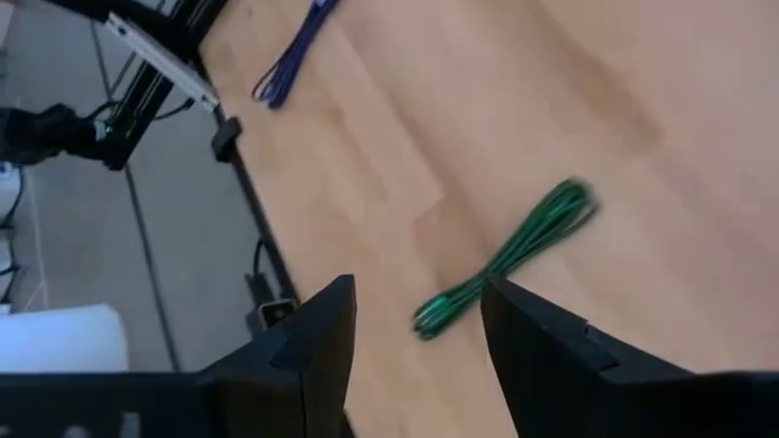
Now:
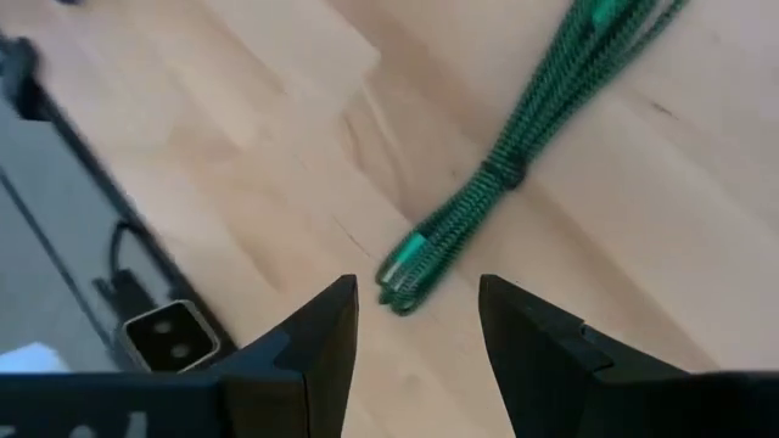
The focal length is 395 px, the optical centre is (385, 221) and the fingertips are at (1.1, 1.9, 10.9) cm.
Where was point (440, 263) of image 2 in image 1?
[452, 314]
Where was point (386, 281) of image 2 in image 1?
[417, 319]
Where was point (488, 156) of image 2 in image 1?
[486, 265]
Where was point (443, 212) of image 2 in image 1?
[458, 287]
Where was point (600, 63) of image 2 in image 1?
[546, 237]
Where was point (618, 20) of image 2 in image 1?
[558, 219]
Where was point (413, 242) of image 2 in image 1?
[439, 299]
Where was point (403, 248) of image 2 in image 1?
[432, 302]
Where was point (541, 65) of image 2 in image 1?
[518, 228]
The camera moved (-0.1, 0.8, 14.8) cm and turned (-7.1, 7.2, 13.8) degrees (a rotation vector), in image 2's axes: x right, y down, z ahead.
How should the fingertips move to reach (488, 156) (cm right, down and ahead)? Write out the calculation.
Match in image 1: (486, 265)
Lens distortion: small
With the camera's turn undone = (486, 265) rotated by (7.1, -7.2, -13.8) degrees = (436, 197)
Shift in x = 436 - 488 = -52 px
Pixels from centre = 436 - 385 = 51 px
Depth = (focal length * move right - pixels from centre * move ahead) / shift = (395 * (-0.1) - 51 * 14.8) / (-52) = (-39.5 - 754.8) / (-52) = -794.3 / (-52) = 15.3 cm
Right of the camera = (x - centre x) * depth / focal length = (488 - 385) * 15.3 / 395 = 4.0 cm
Down from the camera = (y - centre y) * depth / focal length = (156 - 221) * 15.3 / 395 = -2.5 cm
Offset = (right, down, depth) - fingertips = (4.0, -2.5, 15.3) - (1.1, 1.9, 10.9) = (2.9, -4.4, 4.4) cm
If I closed now, would that point be between the fingertips? no
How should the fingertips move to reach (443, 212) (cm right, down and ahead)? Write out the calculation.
Match in image 1: (458, 287)
Lens distortion: small
With the camera's turn undone = (458, 287) rotated by (7.1, -7.2, -13.8) degrees = (415, 224)
Shift in x = 415 - 443 = -28 px
Pixels from centre = 415 - 385 = 30 px
Depth = (focal length * move right - pixels from centre * move ahead) / shift = (395 * (-0.1) - 30 * 14.8) / (-28) = (-39.5 - 444) / (-28) = -483.5 / (-28) = 17.3 cm
Right of the camera = (x - centre x) * depth / focal length = (443 - 385) * 17.3 / 395 = 2.5 cm
Down from the camera = (y - centre y) * depth / focal length = (212 - 221) * 17.3 / 395 = -0.4 cm
Offset = (right, down, depth) - fingertips = (2.5, -0.4, 17.3) - (1.1, 1.9, 10.9) = (1.4, -2.3, 6.4) cm
If I closed now, would that point be between the fingertips? no
